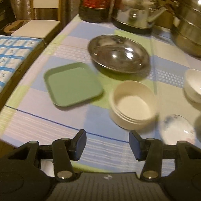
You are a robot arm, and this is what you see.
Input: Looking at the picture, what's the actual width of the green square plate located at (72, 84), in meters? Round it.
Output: 0.14m
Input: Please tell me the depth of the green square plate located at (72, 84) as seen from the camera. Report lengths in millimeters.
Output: 393mm
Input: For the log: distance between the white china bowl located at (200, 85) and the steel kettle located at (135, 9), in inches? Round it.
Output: 17in
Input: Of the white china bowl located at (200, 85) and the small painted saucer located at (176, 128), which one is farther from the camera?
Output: the white china bowl
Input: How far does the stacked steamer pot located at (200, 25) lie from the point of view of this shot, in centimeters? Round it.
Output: 49cm
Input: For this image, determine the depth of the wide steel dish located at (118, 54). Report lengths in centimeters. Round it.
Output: 50cm
